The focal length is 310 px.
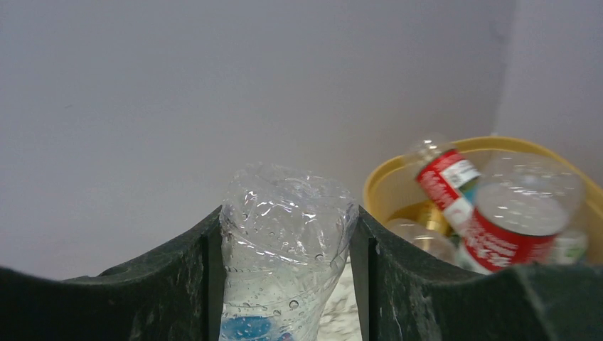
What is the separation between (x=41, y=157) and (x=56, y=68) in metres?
0.151

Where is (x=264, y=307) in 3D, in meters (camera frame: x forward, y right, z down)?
(0.137, -0.017, 0.060)

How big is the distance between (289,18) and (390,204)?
29.0 cm

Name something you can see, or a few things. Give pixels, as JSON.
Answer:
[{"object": "clear plastic bottle", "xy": [284, 270]}]

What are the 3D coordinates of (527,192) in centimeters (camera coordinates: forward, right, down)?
(22.9, 16.8, 1.5)

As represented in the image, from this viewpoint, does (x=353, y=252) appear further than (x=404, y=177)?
No

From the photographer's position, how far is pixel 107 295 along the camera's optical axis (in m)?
0.051

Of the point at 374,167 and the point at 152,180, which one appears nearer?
the point at 152,180

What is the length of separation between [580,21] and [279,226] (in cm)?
43.7

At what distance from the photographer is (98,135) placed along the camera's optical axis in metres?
0.441

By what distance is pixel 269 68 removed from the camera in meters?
0.425

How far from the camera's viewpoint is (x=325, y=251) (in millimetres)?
131

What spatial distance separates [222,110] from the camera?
17.77 inches

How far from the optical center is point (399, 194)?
17.89 inches

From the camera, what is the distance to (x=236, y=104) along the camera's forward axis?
450 mm

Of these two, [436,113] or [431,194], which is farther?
[436,113]

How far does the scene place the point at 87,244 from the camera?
58.0cm

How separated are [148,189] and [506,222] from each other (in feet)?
1.670
